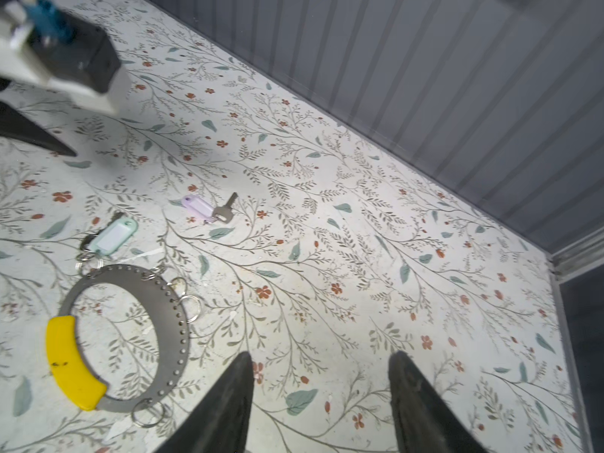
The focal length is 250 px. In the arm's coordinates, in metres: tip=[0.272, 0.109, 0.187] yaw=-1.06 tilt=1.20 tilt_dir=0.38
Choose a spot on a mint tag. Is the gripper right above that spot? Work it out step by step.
Mint tag: at (111, 234)
Going straight down, the gripper lands at: (256, 418)
Offset right in the image ≈ -0.177 m
Offset up in the image ≈ 0.146 m
Image right, in the arm's axes = (cos(yaw), sin(yaw)) = (cos(-1.06), sin(-1.06)) = (0.489, -0.872)
Image up, in the arm's axes = (-sin(yaw), cos(yaw)) = (0.872, 0.489)
Move = offset right × image right + offset up × image up = -0.177 × (0.489, -0.872) + 0.146 × (0.872, 0.489) = (0.041, 0.226) m
New position = tip + move = (0.272, 0.109) + (0.041, 0.226) = (0.313, 0.335) m
Distance to move = √(0.041² + 0.226²) = 0.230 m
Lined up (within 0.02 m)? 0.230 ≥ 0.02, so no
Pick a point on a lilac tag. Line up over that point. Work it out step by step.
Lilac tag: at (200, 207)
Going straight down, the gripper lands at: (256, 418)
Offset right in the image ≈ -0.103 m
Offset up in the image ≈ 0.201 m
Image right, in the arm's axes = (cos(yaw), sin(yaw)) = (cos(-1.06), sin(-1.06)) = (0.489, -0.872)
Image up, in the arm's axes = (-sin(yaw), cos(yaw)) = (0.872, 0.489)
Move = offset right × image right + offset up × image up = -0.103 × (0.489, -0.872) + 0.201 × (0.872, 0.489) = (0.125, 0.188) m
New position = tip + move = (0.272, 0.109) + (0.125, 0.188) = (0.397, 0.297) m
Distance to move = √(0.125² + 0.188²) = 0.226 m
Lined up already (within 0.02 m)? 0.226 ≥ 0.02, so no
